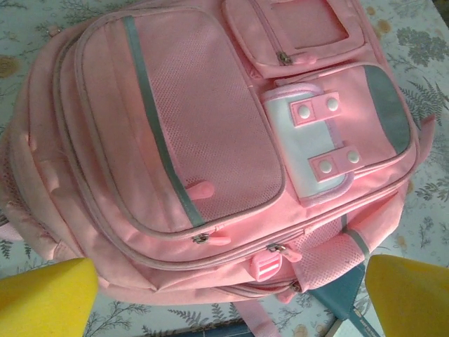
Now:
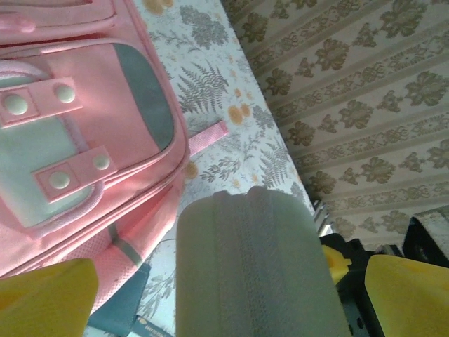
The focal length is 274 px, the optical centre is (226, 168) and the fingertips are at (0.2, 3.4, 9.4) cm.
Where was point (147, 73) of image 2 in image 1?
[388, 88]
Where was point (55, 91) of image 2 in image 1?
[327, 102]
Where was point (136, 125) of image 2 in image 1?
[376, 131]
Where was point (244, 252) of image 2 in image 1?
out of view
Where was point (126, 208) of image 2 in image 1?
[362, 201]
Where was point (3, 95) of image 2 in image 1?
[298, 106]
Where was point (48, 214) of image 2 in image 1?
[317, 190]
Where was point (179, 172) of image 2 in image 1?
[408, 178]
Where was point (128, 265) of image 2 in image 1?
[357, 252]
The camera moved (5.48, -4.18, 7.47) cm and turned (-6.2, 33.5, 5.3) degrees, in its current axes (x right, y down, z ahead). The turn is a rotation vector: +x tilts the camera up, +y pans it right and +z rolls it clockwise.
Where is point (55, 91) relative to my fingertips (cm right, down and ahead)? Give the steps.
In image 1: (327, 102)
Lens distortion: small
With the camera's turn undone = (327, 102) rotated by (6.2, -33.5, -5.3) degrees = (154, 70)
Parallax in x = 154 − 55 = 99 px
Pixels from centre = 154 − 226 = -72 px
Depth = (focal length × move right − pixels from centre × move ahead) ÷ parallax = (274 × 5.48 − (-72) × 7.47) ÷ 99 = (1501.52 − (-537.84)) ÷ 99 = 2039.36 ÷ 99 = 20.6 cm
Right of the camera ≈ -13.0 cm
Down from the camera ≈ -5.9 cm
From the fingertips = (right, down, depth) − fingertips = (-13.0, -5.9, 20.6) − (0.2, 3.4, 9.4) = (-13.2, -9.3, 11.2) cm
Between the fingers? no
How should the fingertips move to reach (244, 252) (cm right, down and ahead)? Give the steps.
In image 1: out of view, so can't triangulate
Depth ≈ 9.8 cm
Right of the camera = (x − centre x) × depth ÷ focal length = (244 − 226) × 9.8 ÷ 274 = 0.6 cm
Down from the camera = (y − centre y) × depth ÷ focal length = (252 − 168) × 9.8 ÷ 274 = 3.0 cm
From the fingertips = (right, down, depth) − fingertips = (0.6, 3.0, 9.8) − (0.2, 3.4, 9.4) = (0.4, -0.4, 0.4) cm
Between the fingers? maybe
